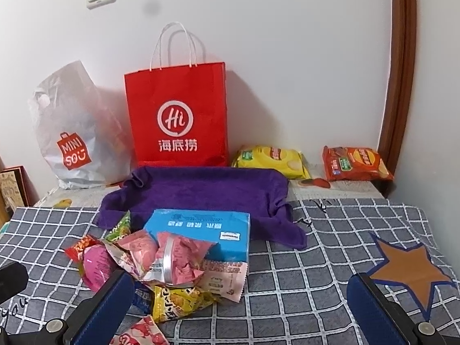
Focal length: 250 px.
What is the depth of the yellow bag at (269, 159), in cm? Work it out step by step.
Real span ≈ 16.6 cm
Edge pixels: (239, 152), (304, 167)
Span in pixels = √((304 - 239)² + (167 - 152)²) = 67 px
Depth = focal length · real span / span in pixels = 250 · 16.6 / 67 = 61.9 cm
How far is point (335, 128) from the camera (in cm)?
64.8
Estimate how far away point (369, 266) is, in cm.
34.5
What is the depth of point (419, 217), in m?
0.474
